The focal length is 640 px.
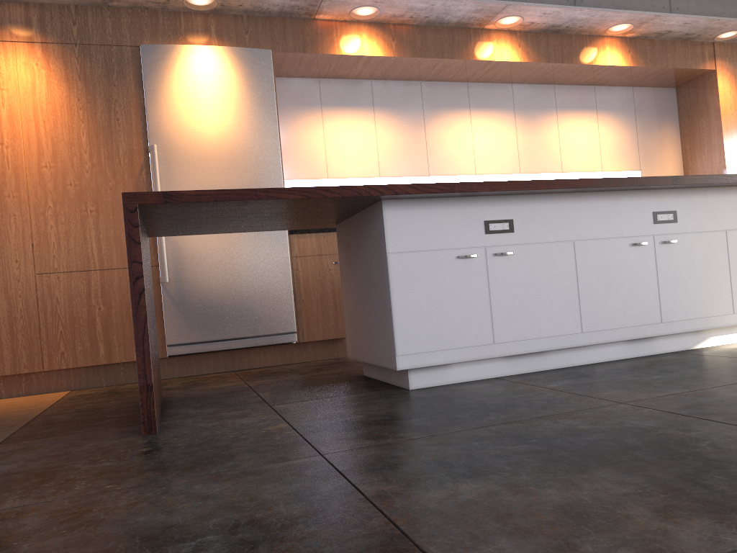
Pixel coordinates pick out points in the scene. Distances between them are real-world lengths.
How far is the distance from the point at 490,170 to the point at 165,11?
123 inches

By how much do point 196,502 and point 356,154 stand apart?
4.53 m

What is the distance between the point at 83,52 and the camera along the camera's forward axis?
178 inches

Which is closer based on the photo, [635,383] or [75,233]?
[635,383]

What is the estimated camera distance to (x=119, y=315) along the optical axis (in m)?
4.54

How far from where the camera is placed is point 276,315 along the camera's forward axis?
485cm

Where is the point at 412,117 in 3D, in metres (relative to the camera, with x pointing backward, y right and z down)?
(-5.93, 0.15, -1.61)

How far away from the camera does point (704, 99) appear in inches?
260

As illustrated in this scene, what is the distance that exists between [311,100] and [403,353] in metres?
3.37

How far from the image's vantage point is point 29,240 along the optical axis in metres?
4.37

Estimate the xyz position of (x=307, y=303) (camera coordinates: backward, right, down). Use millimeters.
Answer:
(-4991, -689, 102)

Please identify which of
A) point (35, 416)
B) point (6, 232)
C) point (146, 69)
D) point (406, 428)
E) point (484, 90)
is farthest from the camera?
point (484, 90)

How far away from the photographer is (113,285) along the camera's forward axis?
454 cm

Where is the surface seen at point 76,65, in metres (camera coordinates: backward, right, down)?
(-4.51, -2.26, -1.59)

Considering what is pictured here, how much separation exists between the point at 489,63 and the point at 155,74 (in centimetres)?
282

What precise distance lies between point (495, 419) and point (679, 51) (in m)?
5.54

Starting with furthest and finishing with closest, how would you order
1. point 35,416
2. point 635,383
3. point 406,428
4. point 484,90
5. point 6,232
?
point 484,90 → point 6,232 → point 35,416 → point 635,383 → point 406,428

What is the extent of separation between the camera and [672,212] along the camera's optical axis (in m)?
3.54

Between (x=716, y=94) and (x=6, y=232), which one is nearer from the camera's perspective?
(x=6, y=232)

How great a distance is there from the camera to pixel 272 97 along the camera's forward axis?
4.92 m

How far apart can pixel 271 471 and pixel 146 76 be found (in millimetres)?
3803

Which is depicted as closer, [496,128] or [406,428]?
[406,428]

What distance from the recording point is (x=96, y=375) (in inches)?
178
